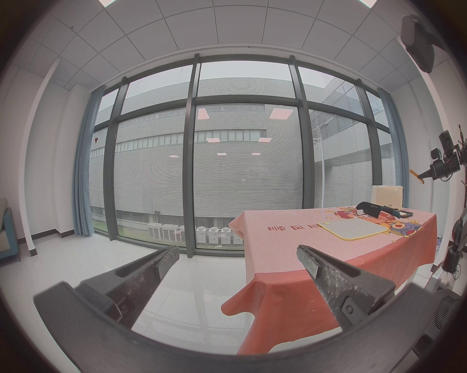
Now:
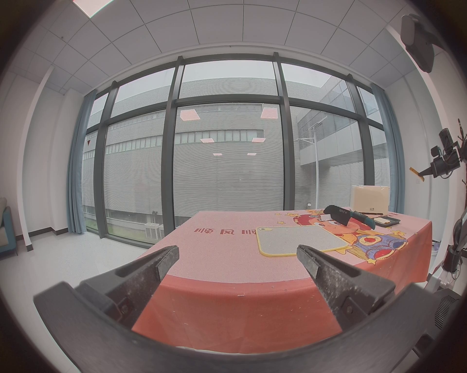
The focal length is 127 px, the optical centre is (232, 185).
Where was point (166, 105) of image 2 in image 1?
[183, 103]
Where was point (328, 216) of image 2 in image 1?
[361, 210]
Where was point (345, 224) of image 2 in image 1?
[376, 217]
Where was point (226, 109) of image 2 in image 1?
[245, 109]
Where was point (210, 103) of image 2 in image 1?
[228, 103]
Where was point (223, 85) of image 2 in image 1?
[240, 85]
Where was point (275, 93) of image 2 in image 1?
[292, 95]
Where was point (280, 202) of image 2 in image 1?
[298, 201]
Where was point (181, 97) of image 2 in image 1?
[199, 95]
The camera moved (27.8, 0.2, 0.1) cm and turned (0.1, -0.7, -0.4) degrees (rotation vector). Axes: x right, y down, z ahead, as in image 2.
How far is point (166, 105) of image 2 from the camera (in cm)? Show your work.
In image 1: (183, 103)
Lens distortion: too large to triangulate
Depth by eye ≈ 144.7 cm
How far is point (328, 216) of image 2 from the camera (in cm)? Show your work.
In image 1: (361, 210)
Lens distortion: too large to triangulate
Depth by eye ≈ 50.6 cm
